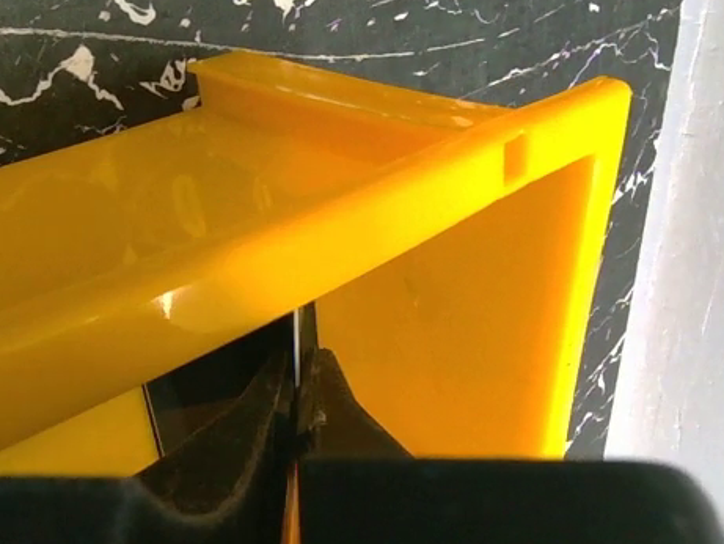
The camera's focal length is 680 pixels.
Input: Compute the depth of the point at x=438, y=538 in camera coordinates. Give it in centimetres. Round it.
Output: 3
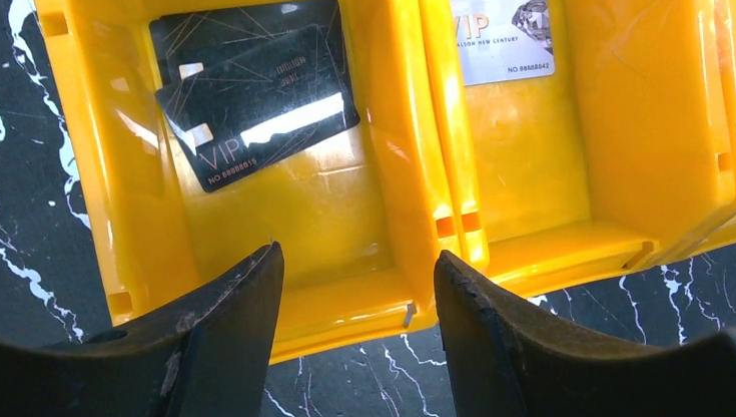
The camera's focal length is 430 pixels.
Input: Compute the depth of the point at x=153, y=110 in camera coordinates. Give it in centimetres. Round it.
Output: 20
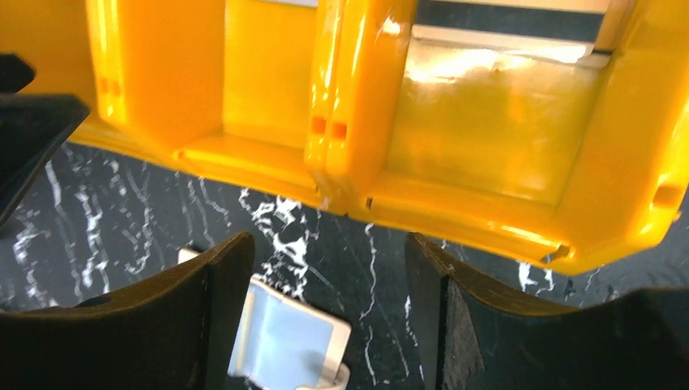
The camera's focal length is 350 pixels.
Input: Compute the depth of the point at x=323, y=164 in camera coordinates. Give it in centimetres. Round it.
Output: 15
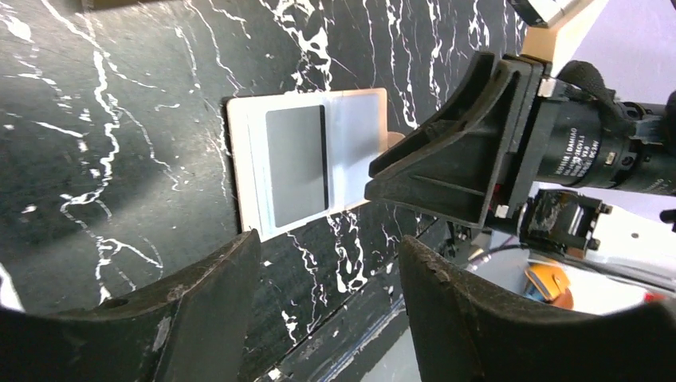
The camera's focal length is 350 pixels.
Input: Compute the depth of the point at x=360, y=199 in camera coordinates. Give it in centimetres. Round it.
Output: 32
